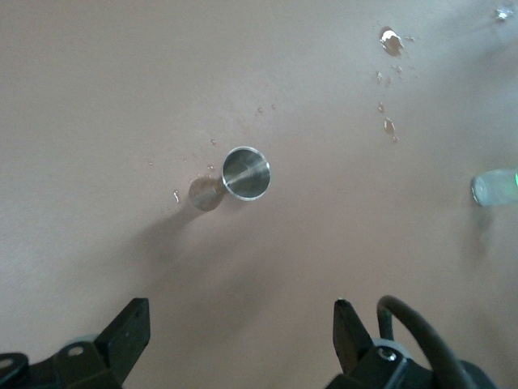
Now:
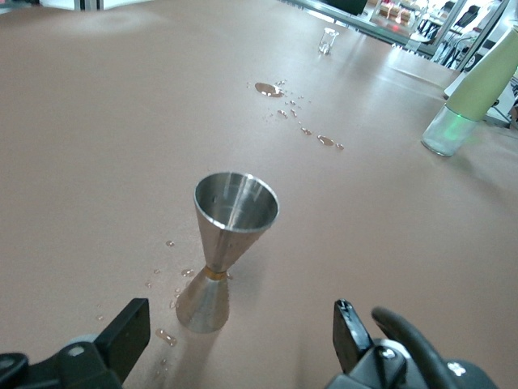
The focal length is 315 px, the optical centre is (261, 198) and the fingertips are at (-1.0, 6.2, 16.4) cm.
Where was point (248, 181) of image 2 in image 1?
[265, 165]
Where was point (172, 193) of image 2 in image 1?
[237, 104]
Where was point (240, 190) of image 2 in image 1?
[258, 165]
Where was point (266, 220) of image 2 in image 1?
[257, 194]
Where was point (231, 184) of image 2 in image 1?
[254, 157]
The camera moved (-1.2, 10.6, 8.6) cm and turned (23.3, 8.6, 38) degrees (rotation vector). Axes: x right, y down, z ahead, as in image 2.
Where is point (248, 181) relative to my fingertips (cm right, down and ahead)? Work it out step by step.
In image 1: (265, 165)
Lens distortion: small
With the camera's turn undone = (265, 165) rotated by (-23.3, -8.6, -38) degrees = (240, 308)
Disparity in y = 308 − 181 = 127 px
Pixels from centre = 308 − 198 = 110 px
Depth = (focal length × move down − pixels from centre × move ahead) ÷ disparity = (315 × 10.6 − 110 × 8.6) ÷ 127 = (3339 − 946) ÷ 127 = 2393 ÷ 127 = 18.8 cm
Right of the camera = (x − centre x) × depth ÷ focal length = (248 − 261) × 18.8 ÷ 315 = -0.8 cm
Down from the camera = (y − centre y) × depth ÷ focal length = (181 − 198) × 18.8 ÷ 315 = -1.0 cm
Offset = (right, down, depth) − fingertips = (-0.8, -1.0, 18.8) − (-1.0, 6.2, 16.4) = (0.2, -7.2, 2.4) cm
Would the fingertips close on that exact spot? no
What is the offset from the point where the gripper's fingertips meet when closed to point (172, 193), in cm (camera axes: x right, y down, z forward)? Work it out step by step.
In image 1: (237, 104)
Lens distortion: small
With the camera's turn undone = (237, 104) rotated by (-23.3, -8.6, -38) degrees = (180, 276)
Disparity in y = 276 − 193 = 83 px
Pixels from centre = 276 − 198 = 78 px
Depth = (focal length × move down − pixels from centre × move ahead) ÷ disparity = (315 × 10.6 − 78 × 8.6) ÷ 83 = (3339 − 670.8) ÷ 83 = 2668.2 ÷ 83 = 32.1 cm
Right of the camera = (x − centre x) × depth ÷ focal length = (172 − 261) × 32.1 ÷ 315 = -9.1 cm
Down from the camera = (y − centre y) × depth ÷ focal length = (193 − 198) × 32.1 ÷ 315 = -0.5 cm
Offset = (right, down, depth) − fingertips = (-9.1, -0.5, 32.1) − (-1.0, 6.2, 16.4) = (-8.1, -6.7, 15.7) cm
Would the fingertips close on that exact spot? no
